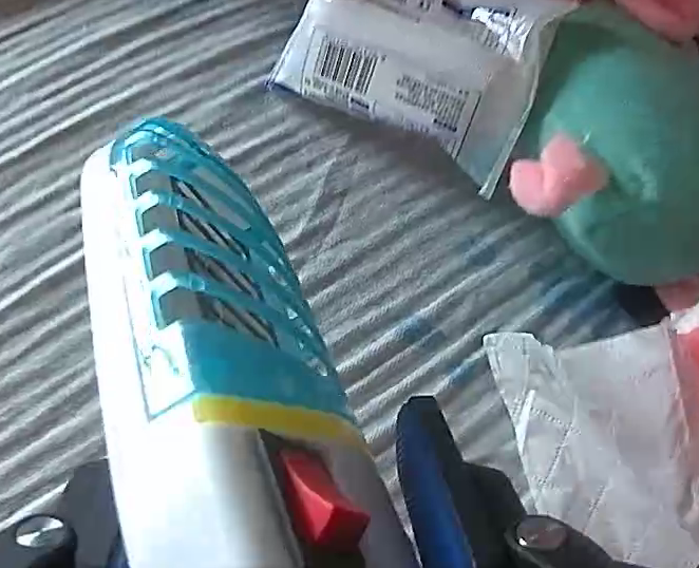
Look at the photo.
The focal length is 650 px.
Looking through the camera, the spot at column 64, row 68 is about 26 centimeters away.
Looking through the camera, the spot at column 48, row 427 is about 19 centimeters away.
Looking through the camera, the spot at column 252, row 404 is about 9 centimeters away.
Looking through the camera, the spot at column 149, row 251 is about 10 centimeters away.
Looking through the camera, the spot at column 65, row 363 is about 20 centimeters away.
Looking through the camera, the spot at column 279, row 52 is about 28 centimeters away.
